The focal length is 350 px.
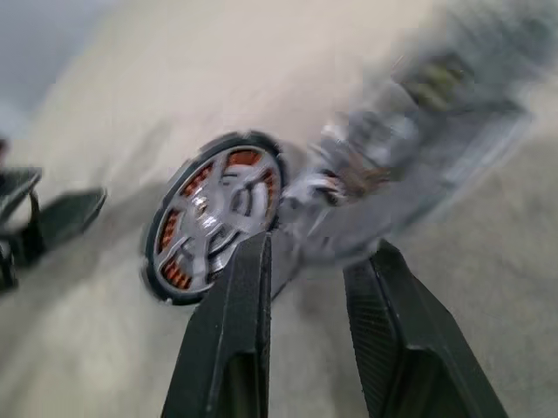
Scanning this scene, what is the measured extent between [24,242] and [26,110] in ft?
2.88

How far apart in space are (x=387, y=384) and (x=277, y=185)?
112 millimetres

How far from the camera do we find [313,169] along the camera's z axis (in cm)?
12.0

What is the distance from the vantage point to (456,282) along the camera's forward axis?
0.361 feet

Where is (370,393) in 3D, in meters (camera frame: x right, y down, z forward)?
(0.020, 0.039, 0.072)

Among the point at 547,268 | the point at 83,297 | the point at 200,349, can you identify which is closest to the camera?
the point at 200,349

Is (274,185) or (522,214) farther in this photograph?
(274,185)

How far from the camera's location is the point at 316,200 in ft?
0.34

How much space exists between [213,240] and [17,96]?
99.8cm

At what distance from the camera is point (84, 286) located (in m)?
0.26

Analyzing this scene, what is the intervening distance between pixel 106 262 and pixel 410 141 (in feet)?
0.78

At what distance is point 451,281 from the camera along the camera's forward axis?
0.11 m

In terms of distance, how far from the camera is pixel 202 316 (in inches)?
2.64

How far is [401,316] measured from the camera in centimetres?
6.3

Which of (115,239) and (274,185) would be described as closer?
(274,185)

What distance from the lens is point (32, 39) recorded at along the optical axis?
0.87 metres

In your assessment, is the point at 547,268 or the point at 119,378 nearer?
the point at 547,268

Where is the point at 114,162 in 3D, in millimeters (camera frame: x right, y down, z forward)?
(-161, -47, 344)

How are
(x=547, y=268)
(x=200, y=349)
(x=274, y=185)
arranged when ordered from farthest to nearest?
(x=274, y=185), (x=547, y=268), (x=200, y=349)

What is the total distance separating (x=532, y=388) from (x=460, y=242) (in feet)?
0.14

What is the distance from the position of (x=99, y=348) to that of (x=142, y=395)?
0.194 ft

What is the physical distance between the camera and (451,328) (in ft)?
0.21

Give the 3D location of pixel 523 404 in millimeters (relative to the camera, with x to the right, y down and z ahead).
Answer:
(65, 51, 88)
